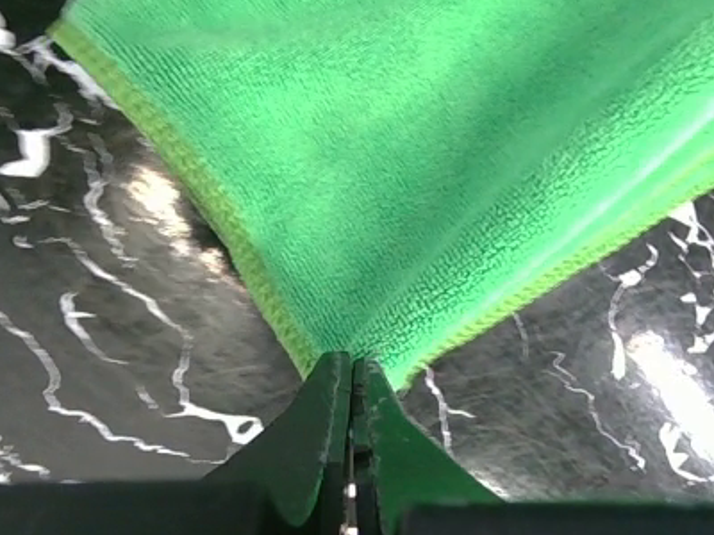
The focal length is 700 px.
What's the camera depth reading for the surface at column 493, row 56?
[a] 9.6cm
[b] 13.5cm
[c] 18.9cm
[c]
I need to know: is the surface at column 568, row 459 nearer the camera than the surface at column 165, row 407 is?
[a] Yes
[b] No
[b]
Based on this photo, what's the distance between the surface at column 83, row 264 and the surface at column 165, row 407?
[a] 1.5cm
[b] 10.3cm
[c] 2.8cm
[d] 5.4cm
[d]
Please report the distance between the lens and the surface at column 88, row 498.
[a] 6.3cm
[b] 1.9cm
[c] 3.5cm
[c]
